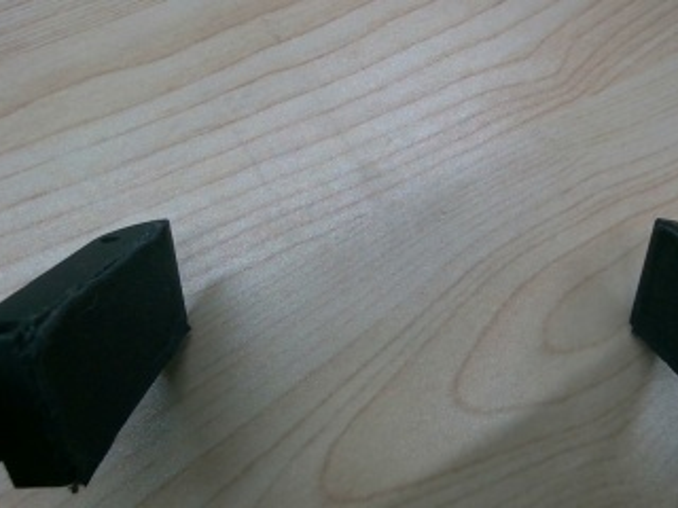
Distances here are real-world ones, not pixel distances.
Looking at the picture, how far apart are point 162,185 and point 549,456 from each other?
0.118 metres

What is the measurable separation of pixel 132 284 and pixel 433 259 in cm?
7.0

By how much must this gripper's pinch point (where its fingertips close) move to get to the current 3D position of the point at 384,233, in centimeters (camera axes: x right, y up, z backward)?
(-0.3, 0.1, -1.3)

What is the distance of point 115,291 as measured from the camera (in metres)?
0.072

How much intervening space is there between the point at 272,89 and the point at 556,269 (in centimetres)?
9.4

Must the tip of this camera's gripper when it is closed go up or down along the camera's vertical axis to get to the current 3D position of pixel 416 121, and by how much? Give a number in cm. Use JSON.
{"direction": "up", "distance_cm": 3.3}

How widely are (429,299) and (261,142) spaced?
0.207 ft

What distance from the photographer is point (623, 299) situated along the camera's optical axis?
11.0 cm

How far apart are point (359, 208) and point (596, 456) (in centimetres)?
8.2

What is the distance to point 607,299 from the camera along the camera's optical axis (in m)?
0.110

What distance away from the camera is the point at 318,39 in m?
0.140

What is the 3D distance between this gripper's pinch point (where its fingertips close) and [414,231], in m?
0.014

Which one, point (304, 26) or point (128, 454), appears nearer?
point (128, 454)

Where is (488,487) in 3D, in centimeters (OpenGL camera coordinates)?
(3.3, -5.1, -9.8)

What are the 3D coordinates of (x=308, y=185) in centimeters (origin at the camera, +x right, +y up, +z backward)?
(-0.8, 1.9, -12.5)

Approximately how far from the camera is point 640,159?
0.401 ft

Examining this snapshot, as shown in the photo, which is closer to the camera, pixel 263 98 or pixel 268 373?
pixel 268 373

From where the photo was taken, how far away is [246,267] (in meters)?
0.119

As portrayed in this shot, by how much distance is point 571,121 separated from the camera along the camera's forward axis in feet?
0.417

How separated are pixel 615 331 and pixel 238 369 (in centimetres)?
9.2

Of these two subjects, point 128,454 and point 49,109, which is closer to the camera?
point 128,454

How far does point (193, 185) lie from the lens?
0.418 ft

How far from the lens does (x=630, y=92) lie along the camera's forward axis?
12.9 centimetres

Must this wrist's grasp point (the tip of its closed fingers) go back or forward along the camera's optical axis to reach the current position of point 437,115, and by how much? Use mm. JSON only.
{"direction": "forward", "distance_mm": 23}

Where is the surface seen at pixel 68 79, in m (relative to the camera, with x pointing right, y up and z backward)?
(-0.078, 0.051, -0.140)
